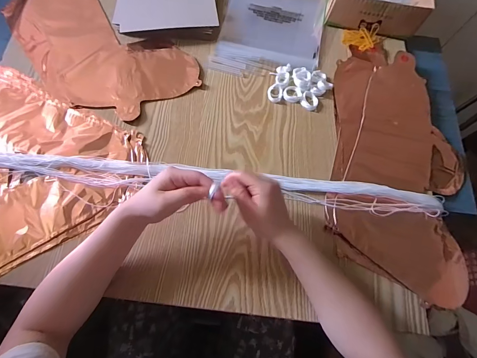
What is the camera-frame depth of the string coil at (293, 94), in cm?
52.7
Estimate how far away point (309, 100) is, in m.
0.520
